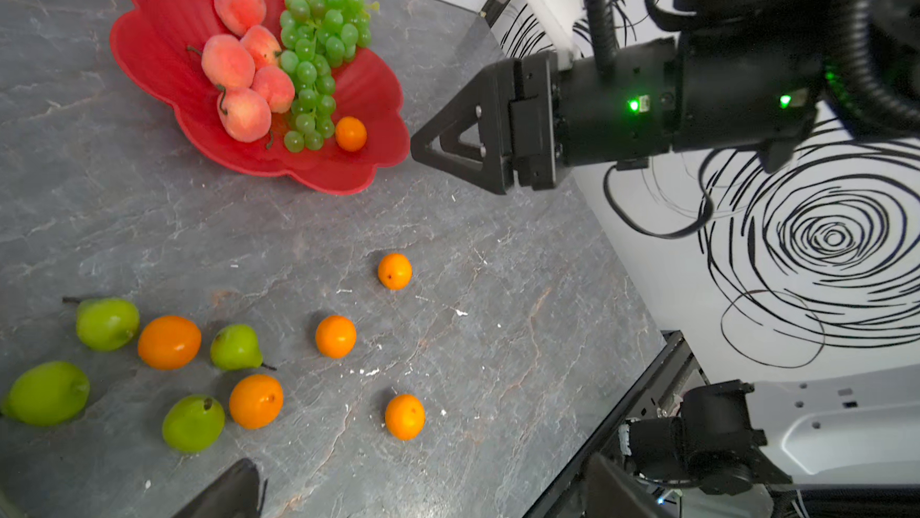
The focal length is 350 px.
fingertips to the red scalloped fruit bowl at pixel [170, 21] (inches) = left by 8.7, then up by 5.2, then forward by 12.0
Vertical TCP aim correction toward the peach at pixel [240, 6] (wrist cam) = up
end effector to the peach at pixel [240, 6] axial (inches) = 13.3
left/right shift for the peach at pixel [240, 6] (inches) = left by 6.7
